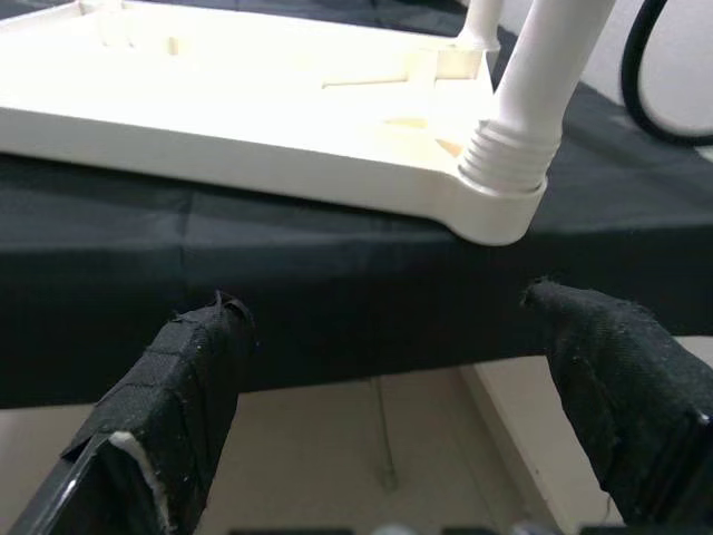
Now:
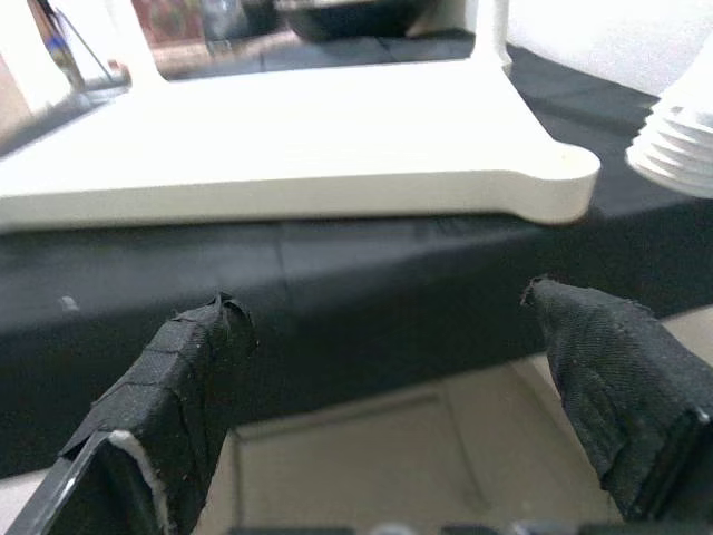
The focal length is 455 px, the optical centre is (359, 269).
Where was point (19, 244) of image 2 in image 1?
out of view
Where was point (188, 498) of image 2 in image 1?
on the gripper
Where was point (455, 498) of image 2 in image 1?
[367, 480]
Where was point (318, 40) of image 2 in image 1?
out of view
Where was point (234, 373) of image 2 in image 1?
on the gripper
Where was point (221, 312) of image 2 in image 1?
on the gripper
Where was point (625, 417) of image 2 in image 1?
on the gripper
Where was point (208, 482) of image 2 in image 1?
on the gripper
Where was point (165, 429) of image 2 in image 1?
on the gripper
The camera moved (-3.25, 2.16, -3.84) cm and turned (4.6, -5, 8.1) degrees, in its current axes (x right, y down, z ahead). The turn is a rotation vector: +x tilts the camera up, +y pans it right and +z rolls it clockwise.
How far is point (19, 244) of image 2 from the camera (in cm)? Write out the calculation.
Same point in image 1: out of view, so can't triangulate
Estimated depth ≈ 36.0 cm
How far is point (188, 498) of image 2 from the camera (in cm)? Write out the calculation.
Same point in image 1: it moves with the camera, so can't triangulate
Estimated depth ≈ 7.4 cm
